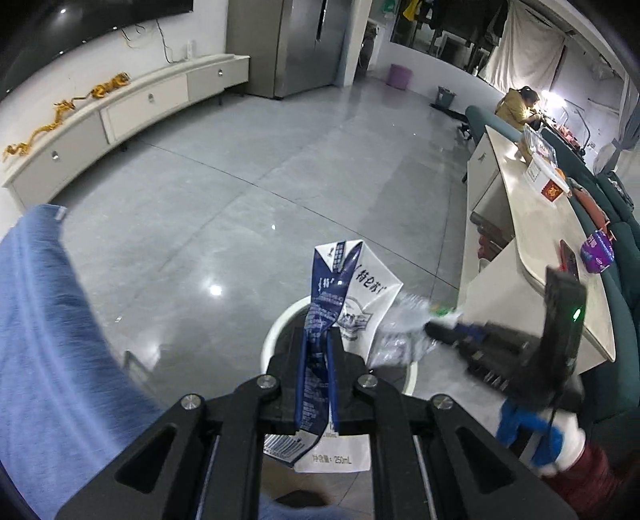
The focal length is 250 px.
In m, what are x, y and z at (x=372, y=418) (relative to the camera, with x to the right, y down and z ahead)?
(0.017, 0.046, 0.065)

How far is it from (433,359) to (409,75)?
3704 millimetres

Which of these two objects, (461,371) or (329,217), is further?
(329,217)

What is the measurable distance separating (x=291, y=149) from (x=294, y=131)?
0.743 ft

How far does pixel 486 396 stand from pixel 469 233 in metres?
0.596

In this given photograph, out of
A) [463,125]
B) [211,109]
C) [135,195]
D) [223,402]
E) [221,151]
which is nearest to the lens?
[223,402]

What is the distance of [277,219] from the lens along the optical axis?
2.868 feet

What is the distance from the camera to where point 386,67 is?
8.455ft

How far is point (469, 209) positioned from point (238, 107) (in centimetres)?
164.5

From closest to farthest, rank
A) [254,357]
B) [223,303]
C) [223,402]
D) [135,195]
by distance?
[223,402]
[254,357]
[223,303]
[135,195]

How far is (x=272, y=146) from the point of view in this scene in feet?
3.807

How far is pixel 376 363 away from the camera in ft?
0.717

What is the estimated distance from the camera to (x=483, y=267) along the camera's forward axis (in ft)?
2.267

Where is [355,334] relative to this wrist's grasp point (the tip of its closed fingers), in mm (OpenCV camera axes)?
(22, 2, 5)

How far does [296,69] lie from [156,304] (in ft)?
6.196

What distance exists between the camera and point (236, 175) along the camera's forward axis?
0.988 metres

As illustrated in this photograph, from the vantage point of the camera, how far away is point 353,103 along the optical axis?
1.818 m

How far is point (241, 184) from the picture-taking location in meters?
0.958

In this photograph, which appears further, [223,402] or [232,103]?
[232,103]

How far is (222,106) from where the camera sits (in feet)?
4.762

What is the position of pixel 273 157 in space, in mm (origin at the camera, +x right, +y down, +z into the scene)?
(-209, -544, 1099)

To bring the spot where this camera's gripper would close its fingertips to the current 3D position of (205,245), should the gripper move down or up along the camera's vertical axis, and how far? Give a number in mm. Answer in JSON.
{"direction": "up", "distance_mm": 118}

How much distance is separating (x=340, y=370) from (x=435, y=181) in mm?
1441

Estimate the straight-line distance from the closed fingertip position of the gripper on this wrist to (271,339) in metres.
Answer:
0.254

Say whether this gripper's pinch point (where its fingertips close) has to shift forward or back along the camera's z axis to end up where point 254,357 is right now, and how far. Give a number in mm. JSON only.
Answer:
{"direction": "forward", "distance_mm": 468}

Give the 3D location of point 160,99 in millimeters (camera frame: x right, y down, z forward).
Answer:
(-929, -1011, 972)

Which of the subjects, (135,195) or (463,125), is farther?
(463,125)
